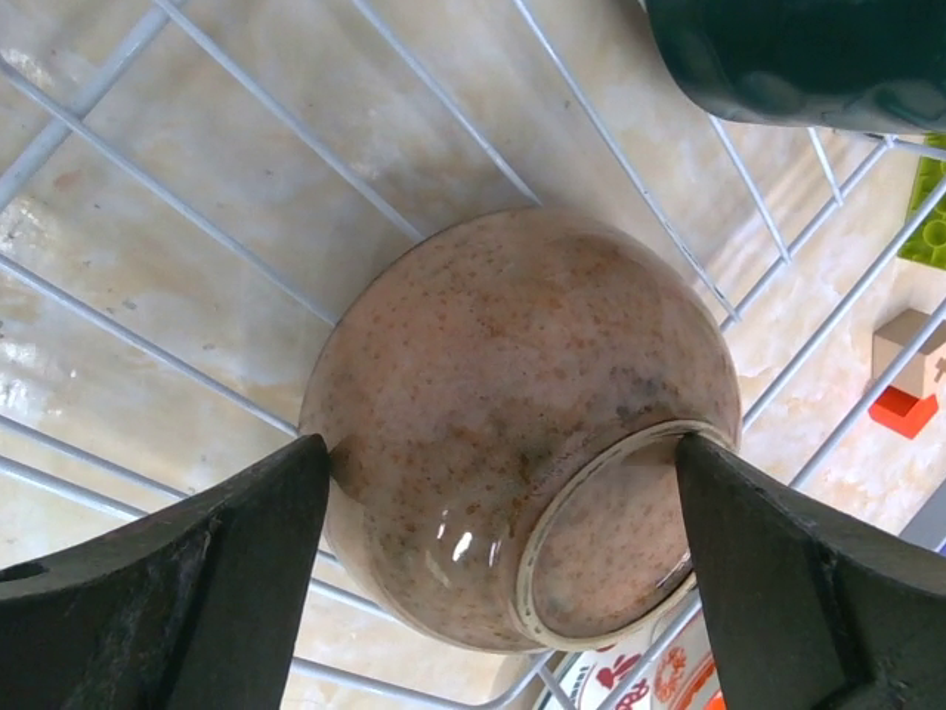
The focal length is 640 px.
the on-screen vertical direction for getting the teal mug at pixel (x=858, y=65) to the tan bowl at pixel (x=522, y=366) is down
In this photo, the way the teal mug at pixel (x=858, y=65) must go, left or right, to reach the tan bowl at pixel (x=522, y=366) is left.
